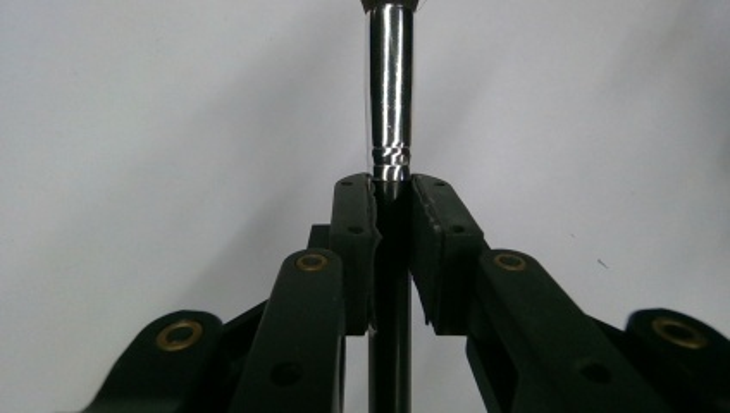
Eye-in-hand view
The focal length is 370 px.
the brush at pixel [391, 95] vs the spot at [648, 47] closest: the brush at pixel [391, 95]
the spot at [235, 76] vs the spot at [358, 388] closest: the spot at [358, 388]
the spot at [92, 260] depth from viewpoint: 145 mm
